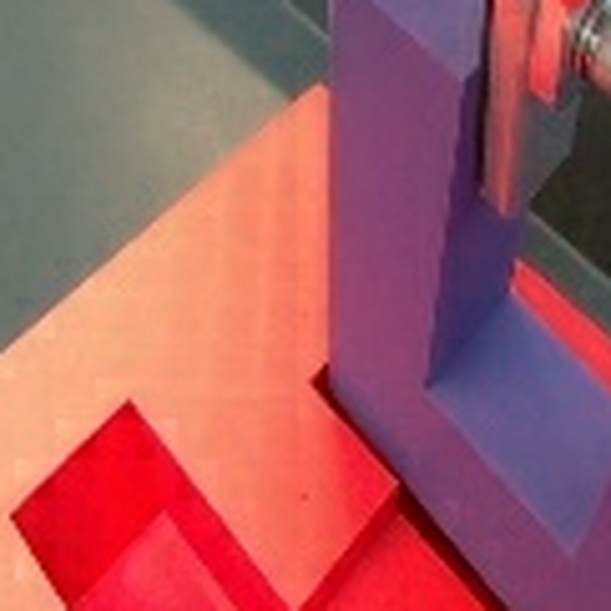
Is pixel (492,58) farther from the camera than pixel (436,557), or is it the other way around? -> pixel (436,557)
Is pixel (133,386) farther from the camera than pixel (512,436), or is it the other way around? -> pixel (133,386)
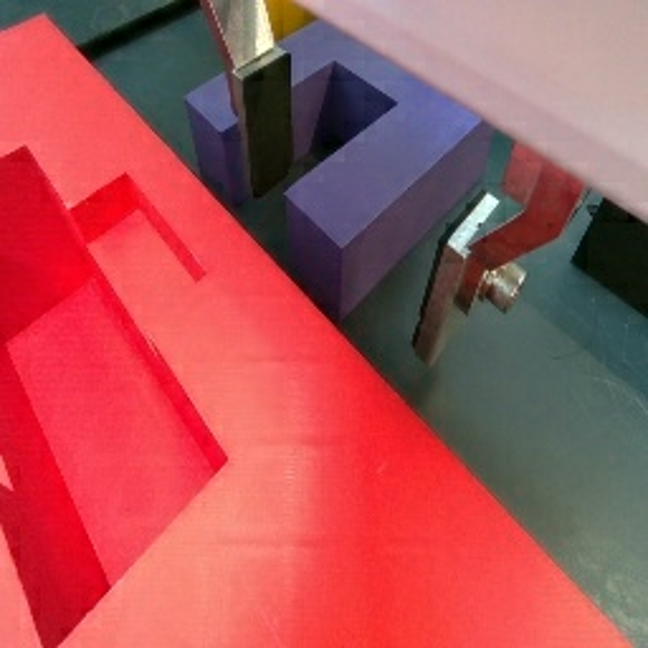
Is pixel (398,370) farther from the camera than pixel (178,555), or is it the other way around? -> pixel (398,370)
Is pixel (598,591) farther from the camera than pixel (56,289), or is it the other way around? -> pixel (56,289)
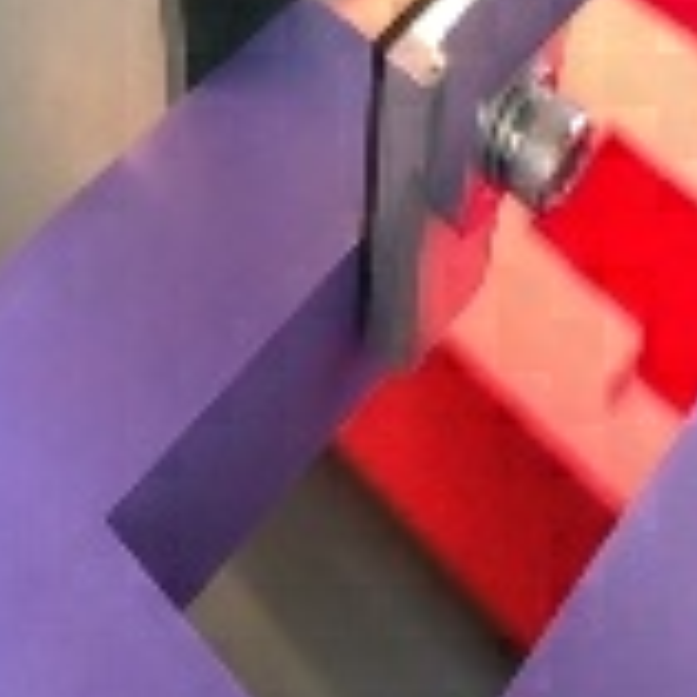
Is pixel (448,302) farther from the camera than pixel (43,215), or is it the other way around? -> pixel (43,215)
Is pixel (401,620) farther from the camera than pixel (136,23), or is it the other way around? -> pixel (136,23)
